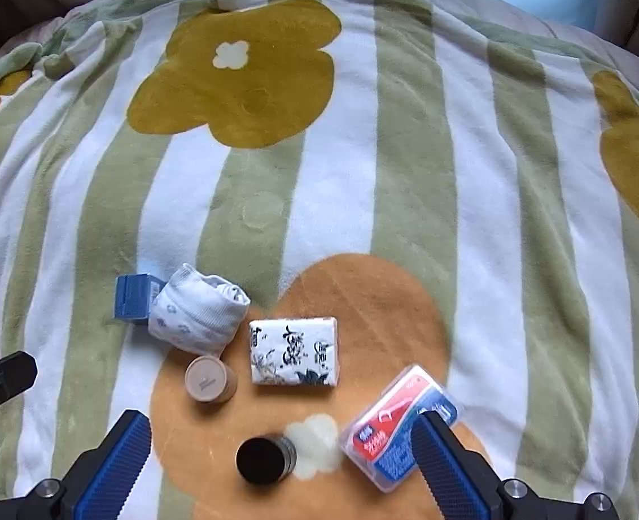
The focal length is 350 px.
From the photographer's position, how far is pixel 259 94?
1.089 ft

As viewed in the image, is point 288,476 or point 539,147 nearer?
point 288,476

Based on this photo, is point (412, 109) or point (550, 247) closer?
point (550, 247)

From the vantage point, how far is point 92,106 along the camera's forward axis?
356 millimetres

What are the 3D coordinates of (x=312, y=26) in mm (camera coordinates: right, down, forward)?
(1, -290, 354)

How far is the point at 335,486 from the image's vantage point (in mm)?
213

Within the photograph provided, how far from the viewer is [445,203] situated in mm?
285

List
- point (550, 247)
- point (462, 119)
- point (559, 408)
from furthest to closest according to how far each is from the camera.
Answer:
1. point (462, 119)
2. point (550, 247)
3. point (559, 408)

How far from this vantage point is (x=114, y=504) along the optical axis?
0.202ft

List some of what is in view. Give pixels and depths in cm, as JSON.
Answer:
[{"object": "black-and-white tissue pack", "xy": [294, 351], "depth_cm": 23.5}, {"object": "tan round jar", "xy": [210, 379], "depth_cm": 23.5}, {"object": "red-and-blue card case", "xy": [393, 427], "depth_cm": 20.0}, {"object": "black round jar", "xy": [264, 459], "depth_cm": 20.1}, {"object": "blue box", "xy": [134, 297], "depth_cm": 25.3}, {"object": "rolled white sock", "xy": [196, 317], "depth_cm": 24.2}]

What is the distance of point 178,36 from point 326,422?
49.3 cm

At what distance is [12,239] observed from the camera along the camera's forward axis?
285 mm

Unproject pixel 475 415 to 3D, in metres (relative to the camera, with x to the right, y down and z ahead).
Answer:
(0.120, 0.109, 0.220)

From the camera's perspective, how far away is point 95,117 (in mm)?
347

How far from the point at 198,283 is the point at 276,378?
93 millimetres

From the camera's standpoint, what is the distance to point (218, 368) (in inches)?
9.38

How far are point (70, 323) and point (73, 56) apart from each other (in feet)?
1.38

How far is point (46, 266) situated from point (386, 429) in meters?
0.36
